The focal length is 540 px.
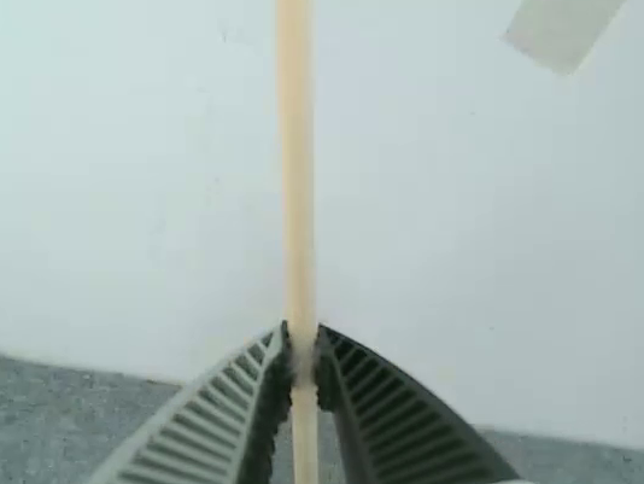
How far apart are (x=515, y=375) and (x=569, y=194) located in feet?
0.625

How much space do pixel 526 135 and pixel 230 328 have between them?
25.2cm

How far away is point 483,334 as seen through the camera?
1.498 ft

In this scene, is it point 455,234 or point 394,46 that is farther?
point 455,234

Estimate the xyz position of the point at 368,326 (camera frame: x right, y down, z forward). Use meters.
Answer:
(0.037, 0.068, 0.435)

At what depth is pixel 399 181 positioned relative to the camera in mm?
361

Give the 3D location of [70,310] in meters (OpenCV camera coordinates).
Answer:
(-0.177, 0.049, 0.391)

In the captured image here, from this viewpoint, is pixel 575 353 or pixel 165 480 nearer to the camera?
pixel 165 480

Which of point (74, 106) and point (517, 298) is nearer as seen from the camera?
point (74, 106)

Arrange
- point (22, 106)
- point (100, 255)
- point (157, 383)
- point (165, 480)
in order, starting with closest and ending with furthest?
point (165, 480) → point (22, 106) → point (100, 255) → point (157, 383)

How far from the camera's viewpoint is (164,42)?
11.66 inches

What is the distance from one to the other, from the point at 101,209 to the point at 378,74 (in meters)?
0.190

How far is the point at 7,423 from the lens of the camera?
0.365 metres

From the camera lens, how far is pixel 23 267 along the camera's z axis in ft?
1.202

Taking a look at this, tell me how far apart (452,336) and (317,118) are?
227 mm

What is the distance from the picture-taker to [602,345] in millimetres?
481

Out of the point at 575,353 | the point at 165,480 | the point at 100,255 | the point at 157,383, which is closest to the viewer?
the point at 165,480

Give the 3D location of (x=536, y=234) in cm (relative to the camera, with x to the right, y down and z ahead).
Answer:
(15.9, -0.5, 40.0)

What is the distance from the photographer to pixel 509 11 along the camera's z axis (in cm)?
30.7

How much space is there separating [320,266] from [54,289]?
182mm

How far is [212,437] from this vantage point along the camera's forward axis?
3.58 inches

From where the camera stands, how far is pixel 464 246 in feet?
1.311

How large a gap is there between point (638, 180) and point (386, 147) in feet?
0.612
